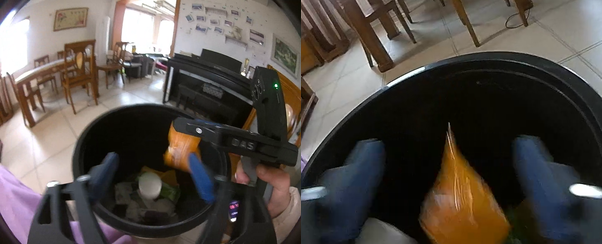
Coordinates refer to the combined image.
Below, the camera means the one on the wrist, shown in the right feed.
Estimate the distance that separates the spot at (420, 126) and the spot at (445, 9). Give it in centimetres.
I'd say 245.4 cm.
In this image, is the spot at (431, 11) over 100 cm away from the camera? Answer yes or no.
yes
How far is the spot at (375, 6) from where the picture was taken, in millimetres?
Estimated at 2098 mm.
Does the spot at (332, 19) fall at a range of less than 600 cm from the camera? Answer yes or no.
yes
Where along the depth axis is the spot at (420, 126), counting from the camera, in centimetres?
26.8 cm.
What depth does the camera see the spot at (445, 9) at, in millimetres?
Estimated at 2436 mm.
